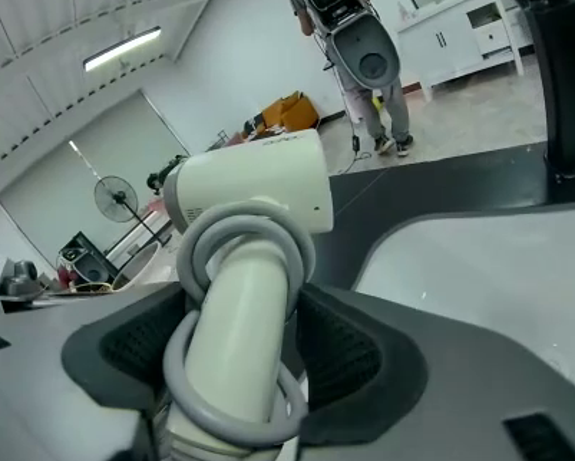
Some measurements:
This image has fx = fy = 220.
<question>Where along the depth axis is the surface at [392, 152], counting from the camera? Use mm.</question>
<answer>Around 1661 mm.</answer>
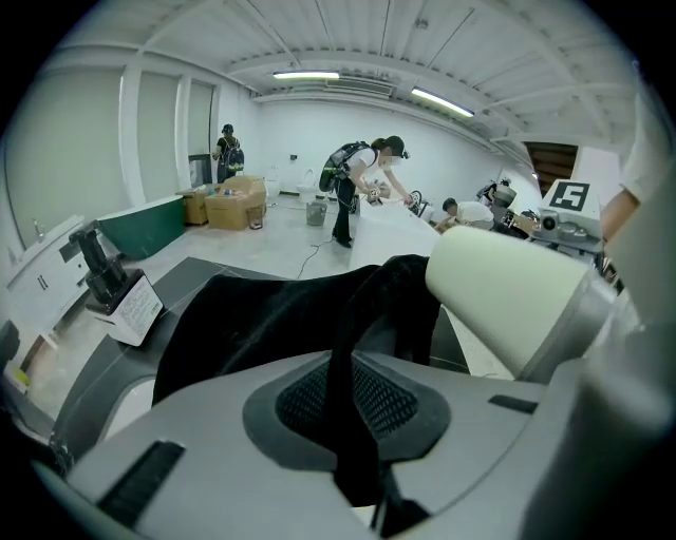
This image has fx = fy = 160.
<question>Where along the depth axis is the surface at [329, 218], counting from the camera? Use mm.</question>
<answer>Around 2853 mm.</answer>
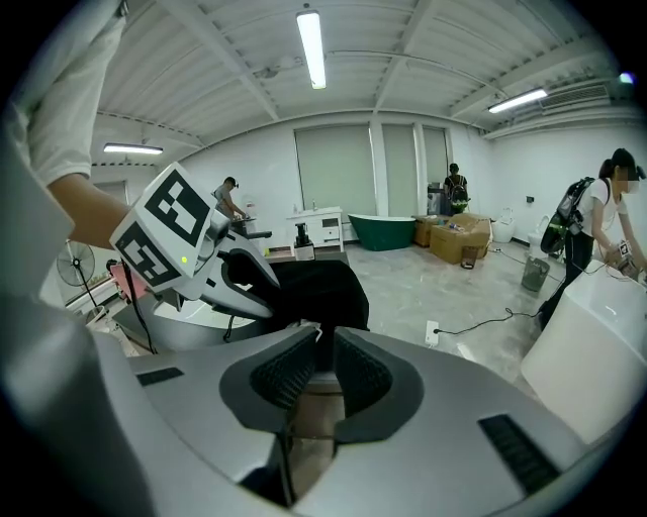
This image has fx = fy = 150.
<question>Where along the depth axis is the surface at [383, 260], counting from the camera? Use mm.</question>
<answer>Around 2324 mm.</answer>
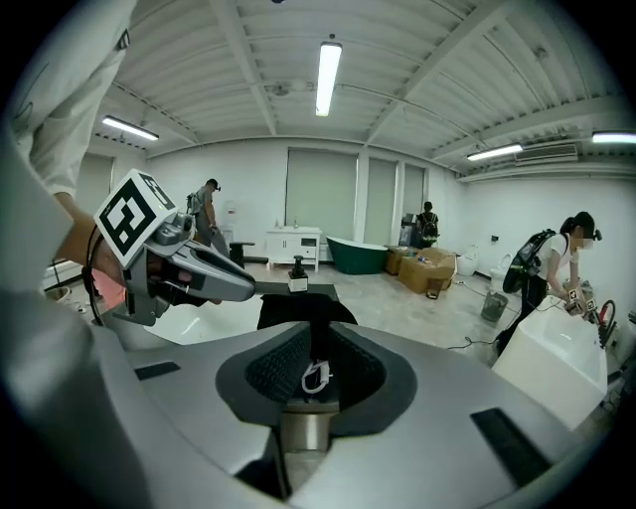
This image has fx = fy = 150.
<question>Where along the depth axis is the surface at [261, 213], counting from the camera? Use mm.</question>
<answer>Around 3149 mm.</answer>
